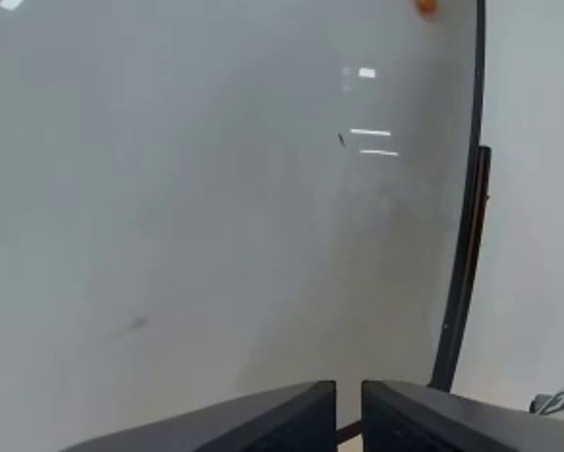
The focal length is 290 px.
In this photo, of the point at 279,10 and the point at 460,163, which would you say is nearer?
the point at 279,10

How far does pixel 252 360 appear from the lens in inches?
7.96

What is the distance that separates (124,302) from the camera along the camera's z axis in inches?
6.40

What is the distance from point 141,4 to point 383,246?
24.5 centimetres

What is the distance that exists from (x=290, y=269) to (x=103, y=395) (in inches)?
5.81

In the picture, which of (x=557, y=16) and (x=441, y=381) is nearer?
(x=441, y=381)

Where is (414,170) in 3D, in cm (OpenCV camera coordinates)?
(12.1, -5.3, 25.0)

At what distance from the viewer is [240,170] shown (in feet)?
0.60

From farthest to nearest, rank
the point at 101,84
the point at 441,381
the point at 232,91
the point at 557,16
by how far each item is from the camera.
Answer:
1. the point at 557,16
2. the point at 441,381
3. the point at 232,91
4. the point at 101,84

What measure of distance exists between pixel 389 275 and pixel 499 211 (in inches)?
17.47

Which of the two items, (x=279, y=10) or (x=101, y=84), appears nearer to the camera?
(x=101, y=84)

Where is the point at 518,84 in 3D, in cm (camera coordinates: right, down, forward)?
(49.9, -32.9, 46.8)

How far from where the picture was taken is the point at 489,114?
492 mm

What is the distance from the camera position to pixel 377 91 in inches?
8.60

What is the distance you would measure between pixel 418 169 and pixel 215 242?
0.19 m

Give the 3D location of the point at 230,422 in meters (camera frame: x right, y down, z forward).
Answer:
(-0.017, 0.055, 0.075)

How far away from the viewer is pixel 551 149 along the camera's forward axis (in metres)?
0.46

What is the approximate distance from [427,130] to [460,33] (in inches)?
5.58

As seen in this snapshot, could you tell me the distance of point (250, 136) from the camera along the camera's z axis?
7.16 inches

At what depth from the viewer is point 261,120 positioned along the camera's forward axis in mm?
183

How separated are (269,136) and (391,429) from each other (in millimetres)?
171

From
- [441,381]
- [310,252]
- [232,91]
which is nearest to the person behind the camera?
[232,91]

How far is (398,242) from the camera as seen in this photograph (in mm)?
253
